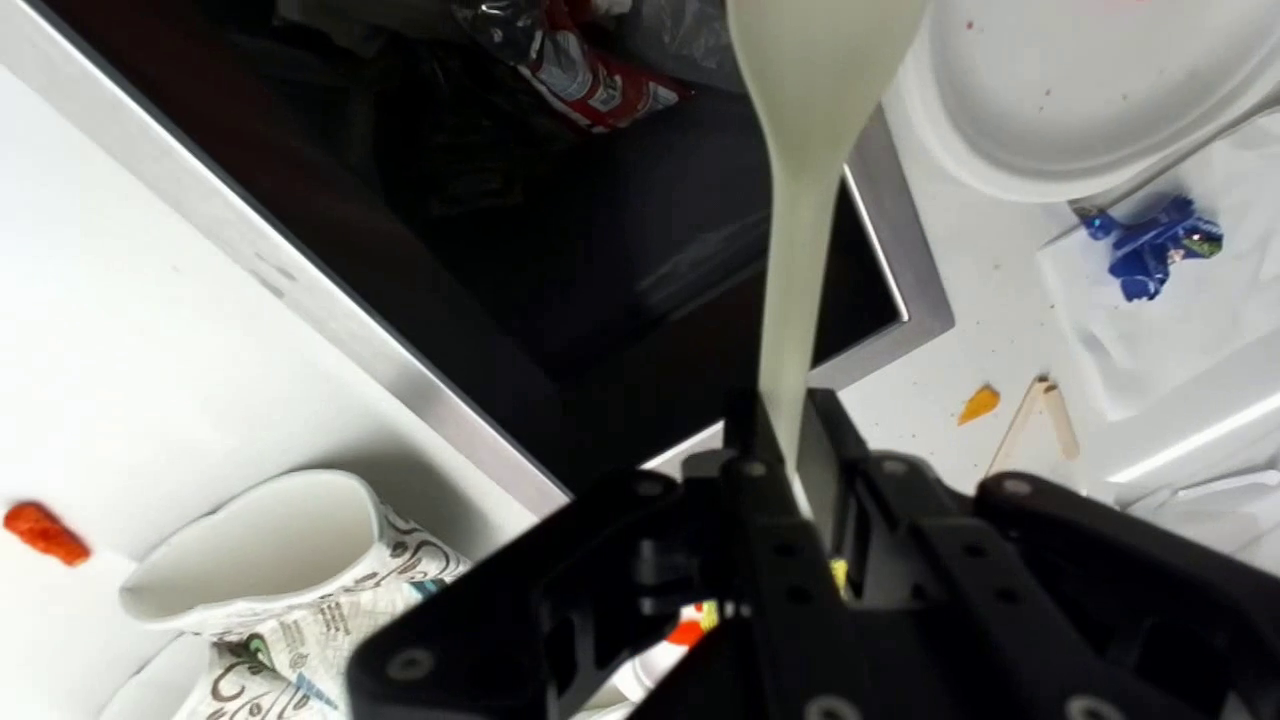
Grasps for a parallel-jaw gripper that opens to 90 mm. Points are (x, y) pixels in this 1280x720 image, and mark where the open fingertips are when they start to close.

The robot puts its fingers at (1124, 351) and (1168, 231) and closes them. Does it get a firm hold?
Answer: No

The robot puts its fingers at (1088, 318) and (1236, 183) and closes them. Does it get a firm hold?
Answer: Yes

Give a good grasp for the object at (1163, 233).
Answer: [[1114, 309], [1168, 173]]

